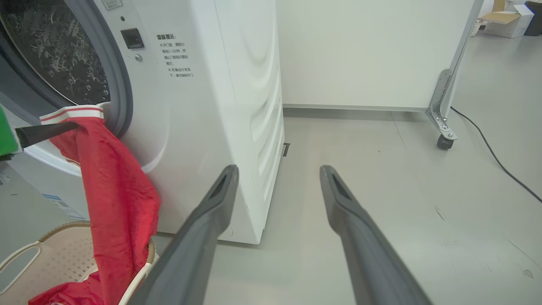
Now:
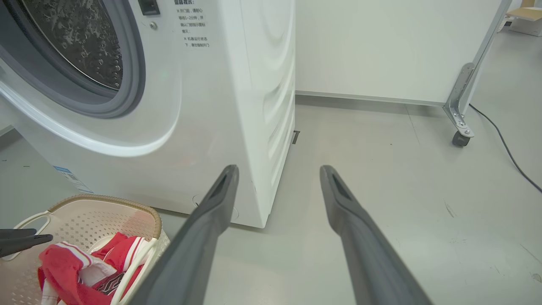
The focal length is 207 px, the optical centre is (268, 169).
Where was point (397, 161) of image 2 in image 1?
[386, 167]
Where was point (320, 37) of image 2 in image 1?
[303, 52]
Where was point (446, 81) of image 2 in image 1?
[427, 87]
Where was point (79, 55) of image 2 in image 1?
[67, 82]
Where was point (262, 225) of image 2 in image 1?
[257, 241]
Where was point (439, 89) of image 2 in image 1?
[419, 95]
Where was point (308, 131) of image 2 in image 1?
[298, 143]
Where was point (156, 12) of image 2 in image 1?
[141, 46]
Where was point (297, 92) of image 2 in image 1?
[285, 105]
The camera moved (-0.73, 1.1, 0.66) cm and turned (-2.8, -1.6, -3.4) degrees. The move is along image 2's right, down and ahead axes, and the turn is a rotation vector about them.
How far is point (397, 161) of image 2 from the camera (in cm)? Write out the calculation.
Match in image 1: (386, 167)
Lens distortion: small
Without the rotation = (386, 167) rotated by (2.8, 1.6, 3.4) degrees = (394, 164)
Disparity in x = 394 - 397 = -3 px, too small to triangulate
Estimated depth ≈ 65.2 cm
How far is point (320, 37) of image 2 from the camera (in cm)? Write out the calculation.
Match in image 1: (303, 52)
Lens distortion: small
Without the rotation = (303, 52) rotated by (2.8, 1.6, 3.4) degrees = (318, 40)
Disparity in y = 40 - 37 = 3 px, too small to triangulate
Estimated depth ≈ 71.8 cm
